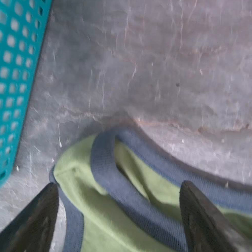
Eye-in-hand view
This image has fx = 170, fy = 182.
Query: How far laterally do the gripper fingers have to travel to be aligned with the navy-trimmed shoulder strap located at column 107, row 163? Answer in a sentence.
Result: Taken left-right from the claw, the navy-trimmed shoulder strap located at column 107, row 163 is located 9 mm to the left.
Query: Tell me how much farther the gripper must advance to line up with the navy-trimmed shoulder strap located at column 107, row 163. Answer in a sentence.
Result: Measured along the approach axis, the fingertips are short of the navy-trimmed shoulder strap located at column 107, row 163 by 36 mm.
